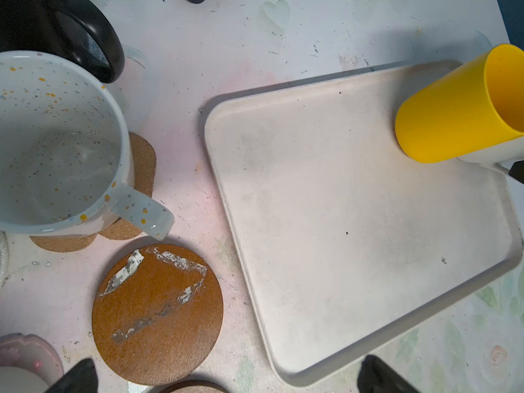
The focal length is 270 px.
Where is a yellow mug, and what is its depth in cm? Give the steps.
Pixel: (484, 105)
Edge pixels: (449, 72), (490, 146)
Size in pixels = sqrt((490 - 449)^2 + (146 - 72)^2) = 85 px
Real size: about 7.7 cm
Distance from the camera = focal length * real size / size in pixels = 270 * 7.7 / 85 = 24.5 cm
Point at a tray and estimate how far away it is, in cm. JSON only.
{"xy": [370, 235], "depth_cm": 30.6}
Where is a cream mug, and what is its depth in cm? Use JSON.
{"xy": [26, 143], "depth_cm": 19.9}
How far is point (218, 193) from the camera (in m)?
0.265
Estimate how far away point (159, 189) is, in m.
0.250
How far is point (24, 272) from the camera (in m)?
0.216
